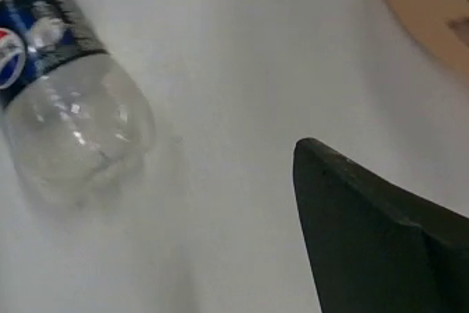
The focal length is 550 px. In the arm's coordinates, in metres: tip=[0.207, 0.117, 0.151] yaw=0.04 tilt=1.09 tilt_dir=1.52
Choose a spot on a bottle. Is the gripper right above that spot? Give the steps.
Bottle: pixel (78, 118)
Going straight down, the gripper lands at: (105, 168)
Gap right in the image ≈ -0.012 m
Gap up in the image ≈ 0.021 m
Image right, in the arm's axes = (cos(yaw), sin(yaw)) = (cos(0.04), sin(0.04)) = (0.999, 0.040)
Image up, in the arm's axes = (-sin(yaw), cos(yaw)) = (-0.040, 0.999)
Move = gap right × image right + gap up × image up = -0.012 × (0.999, 0.040) + 0.021 × (-0.040, 0.999) = (-0.013, 0.020) m
New position = tip + move = (0.207, 0.117) + (-0.013, 0.020) = (0.194, 0.137) m
Distance to move = √((-0.013)² + 0.020²) = 0.024 m
Lined up (within 0.02 m)? 0.024 ≥ 0.02, so no
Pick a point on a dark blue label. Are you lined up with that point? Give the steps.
Dark blue label: pixel (35, 31)
Going straight down, the gripper lands at: (105, 168)
Gap right in the image ≈ -0.033 m
Gap up in the image ≈ 0.056 m
Image right, in the arm's axes = (cos(yaw), sin(yaw)) = (cos(0.04), sin(0.04)) = (0.999, 0.040)
Image up, in the arm's axes = (-sin(yaw), cos(yaw)) = (-0.040, 0.999)
Move = gap right × image right + gap up × image up = -0.033 × (0.999, 0.040) + 0.056 × (-0.040, 0.999) = (-0.035, 0.055) m
New position = tip + move = (0.207, 0.117) + (-0.035, 0.055) = (0.172, 0.172) m
Distance to move = √((-0.035)² + 0.055²) = 0.065 m
Lined up (within 0.02 m)? 0.065 ≥ 0.02, so no
